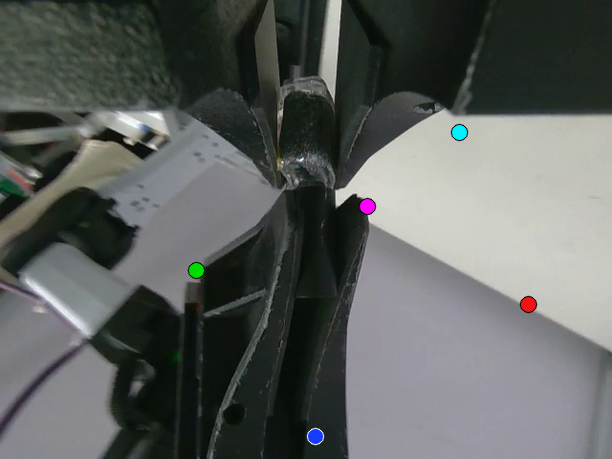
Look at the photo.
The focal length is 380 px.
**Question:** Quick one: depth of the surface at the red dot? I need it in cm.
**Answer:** Seen from the camera, the surface at the red dot lies at a depth of 71.3 centimeters.

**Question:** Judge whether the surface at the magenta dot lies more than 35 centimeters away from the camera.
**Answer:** Yes.

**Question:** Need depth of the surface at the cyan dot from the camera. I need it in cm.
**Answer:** The depth of the surface at the cyan dot is 52.2 centimeters.

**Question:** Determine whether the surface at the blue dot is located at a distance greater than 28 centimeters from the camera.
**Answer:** No.

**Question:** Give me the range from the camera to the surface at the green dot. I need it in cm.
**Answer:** The z-distance from the camera to the surface at the green dot is 77.2 centimeters.

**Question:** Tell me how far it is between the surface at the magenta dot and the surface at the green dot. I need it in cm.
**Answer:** The distance from the surface at the magenta dot to the surface at the green dot is 37.4 centimeters.

